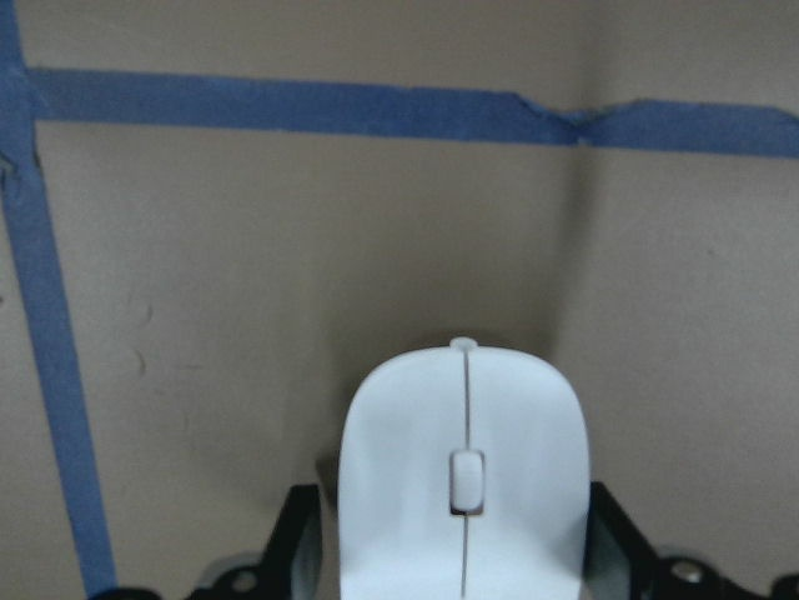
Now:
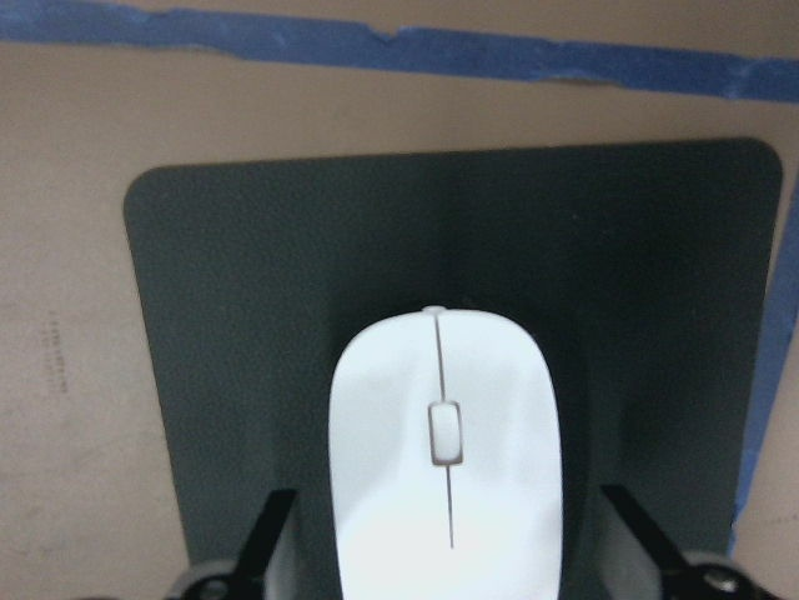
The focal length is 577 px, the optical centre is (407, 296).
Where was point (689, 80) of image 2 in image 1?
out of view
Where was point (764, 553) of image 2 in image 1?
out of view
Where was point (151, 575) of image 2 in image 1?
out of view
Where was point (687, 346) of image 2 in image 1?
out of view
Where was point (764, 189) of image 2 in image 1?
out of view
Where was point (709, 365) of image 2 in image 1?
out of view
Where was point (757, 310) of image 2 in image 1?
out of view
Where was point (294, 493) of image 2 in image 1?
on the gripper
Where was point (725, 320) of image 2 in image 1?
out of view
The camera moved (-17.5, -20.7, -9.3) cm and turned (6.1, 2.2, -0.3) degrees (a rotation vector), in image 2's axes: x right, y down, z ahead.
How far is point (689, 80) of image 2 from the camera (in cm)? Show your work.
Match in image 1: out of view, so can't triangulate
Estimated depth ≈ 13.8 cm
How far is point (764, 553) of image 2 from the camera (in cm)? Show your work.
Match in image 1: out of view, so can't triangulate
Estimated depth ≈ 18.0 cm
